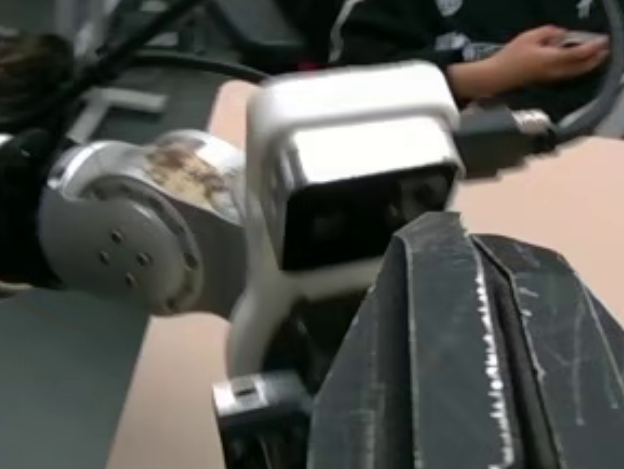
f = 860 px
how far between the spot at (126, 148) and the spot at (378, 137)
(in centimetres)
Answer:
~15.4 cm
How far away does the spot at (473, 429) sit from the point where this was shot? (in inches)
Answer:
Maybe 2.4 in.
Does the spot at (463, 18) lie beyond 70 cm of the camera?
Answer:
yes
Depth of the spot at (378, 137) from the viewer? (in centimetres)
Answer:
I'd estimate 19.7 cm.
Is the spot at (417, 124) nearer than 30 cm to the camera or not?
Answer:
yes
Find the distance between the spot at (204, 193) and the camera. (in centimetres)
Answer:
It's about 30.3 cm away.
